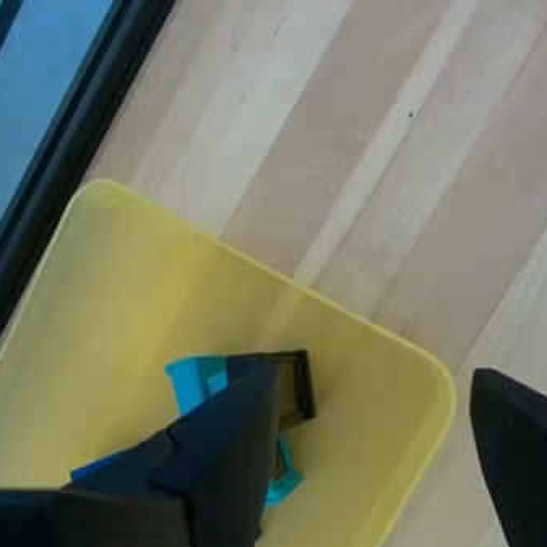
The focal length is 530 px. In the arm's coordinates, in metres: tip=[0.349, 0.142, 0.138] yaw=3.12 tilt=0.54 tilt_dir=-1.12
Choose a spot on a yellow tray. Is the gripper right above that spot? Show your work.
Yellow tray: pixel (148, 294)
Going straight down, the gripper lands at: (428, 374)
Error right in the image ≈ -0.153 m
Error up in the image ≈ 0.045 m
Image right, in the arm's axes = (cos(yaw), sin(yaw)) = (cos(3.12), sin(3.12)) = (-1.000, 0.022)
Image up, in the arm's axes = (-sin(yaw), cos(yaw)) = (-0.022, -1.000)
Move = error right · image right + error up · image up = -0.153 · (-1.000, 0.022) + 0.045 · (-0.022, -1.000) = (0.152, -0.048) m
New position = tip + move = (0.349, 0.142) + (0.152, -0.048) = (0.501, 0.094) m
Length of the move = √(0.152² + (-0.048)²) = 0.159 m
Lined up (within 0.02 m)? 0.159 ≥ 0.02, so no
